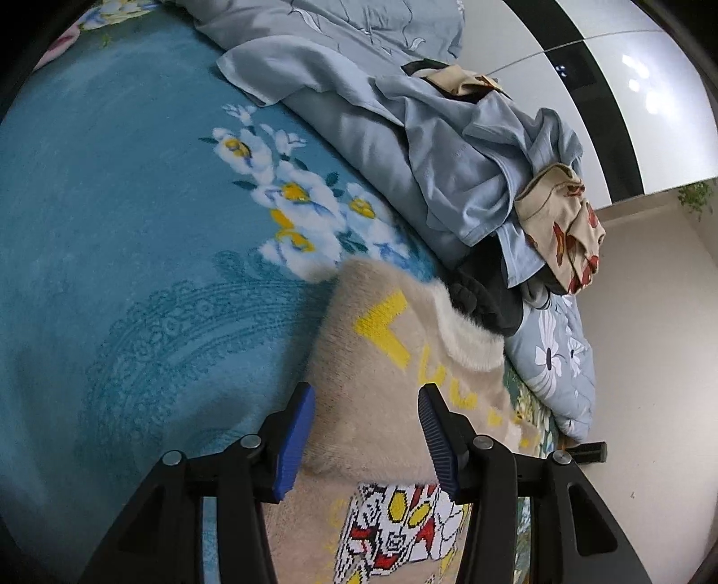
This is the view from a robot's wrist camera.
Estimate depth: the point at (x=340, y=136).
It's 0.226 m away.

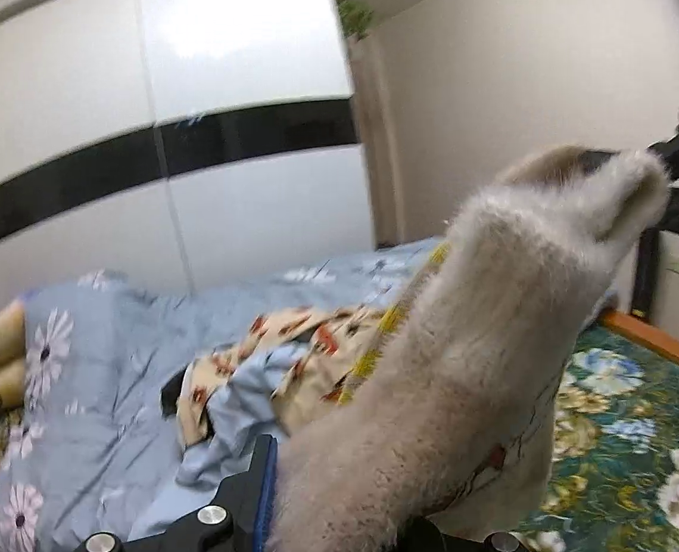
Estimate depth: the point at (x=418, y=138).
It's 3.065 m away.

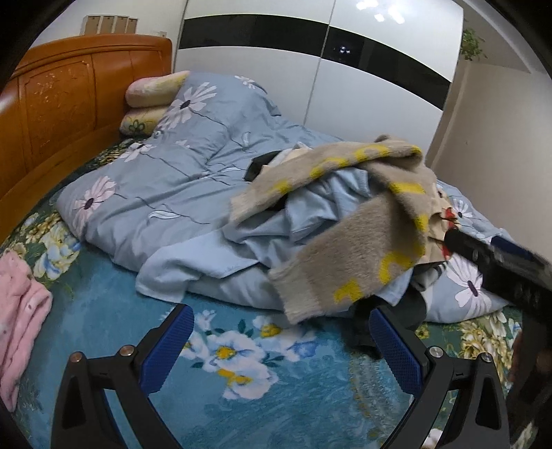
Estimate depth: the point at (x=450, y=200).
It's 0.746 m away.

